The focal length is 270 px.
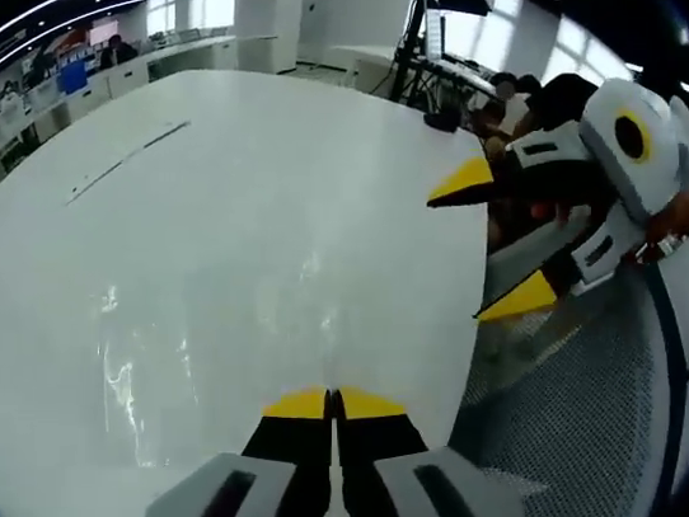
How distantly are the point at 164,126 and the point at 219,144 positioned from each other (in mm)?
202

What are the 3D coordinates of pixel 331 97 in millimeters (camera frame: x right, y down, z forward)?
(-31, -445, 644)

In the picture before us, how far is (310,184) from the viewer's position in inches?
13.81

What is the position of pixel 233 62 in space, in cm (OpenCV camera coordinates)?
(-123.0, -227.0, 227.8)

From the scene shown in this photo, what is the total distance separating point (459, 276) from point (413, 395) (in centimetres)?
15.1

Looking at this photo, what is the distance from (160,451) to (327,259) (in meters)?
0.238

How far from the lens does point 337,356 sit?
0.209 m

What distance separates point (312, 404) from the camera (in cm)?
9.6

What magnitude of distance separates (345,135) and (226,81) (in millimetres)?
571

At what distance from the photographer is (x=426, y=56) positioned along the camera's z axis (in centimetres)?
57.6

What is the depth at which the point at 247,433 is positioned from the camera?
156 millimetres

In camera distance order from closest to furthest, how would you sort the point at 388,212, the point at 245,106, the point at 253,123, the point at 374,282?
the point at 374,282
the point at 388,212
the point at 253,123
the point at 245,106

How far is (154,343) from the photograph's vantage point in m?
0.180

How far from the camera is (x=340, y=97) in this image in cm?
65.5

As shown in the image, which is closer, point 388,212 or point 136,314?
point 136,314

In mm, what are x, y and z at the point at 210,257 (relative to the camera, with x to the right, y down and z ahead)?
(-136, -2, 249)

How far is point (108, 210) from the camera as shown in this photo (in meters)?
0.265

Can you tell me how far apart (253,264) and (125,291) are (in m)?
0.143

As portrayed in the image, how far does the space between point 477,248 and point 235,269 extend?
11.65 inches

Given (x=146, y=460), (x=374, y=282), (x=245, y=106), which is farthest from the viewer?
(x=245, y=106)

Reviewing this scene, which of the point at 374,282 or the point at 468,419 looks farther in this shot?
the point at 374,282

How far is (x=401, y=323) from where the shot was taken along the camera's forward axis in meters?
0.239

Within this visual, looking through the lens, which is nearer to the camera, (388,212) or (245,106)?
(388,212)
